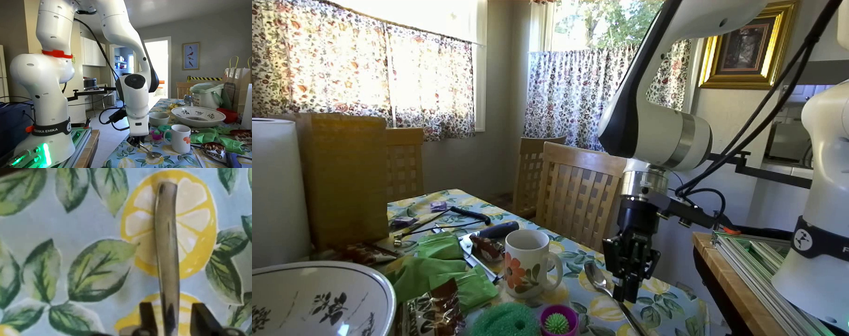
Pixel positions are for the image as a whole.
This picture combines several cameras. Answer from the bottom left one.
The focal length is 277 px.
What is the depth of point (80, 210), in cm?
17.0
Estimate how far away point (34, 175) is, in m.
0.162
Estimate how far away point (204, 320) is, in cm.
14.9
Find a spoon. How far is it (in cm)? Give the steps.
Position in the image: (168, 265)
Edges: (158, 268), (179, 268)
Size in pixels = 179 − 158 = 21 px
True size ≈ 1.5 cm
Depth = focal length × true size / size in pixels = 277 × 1.5 / 21 = 19.8 cm
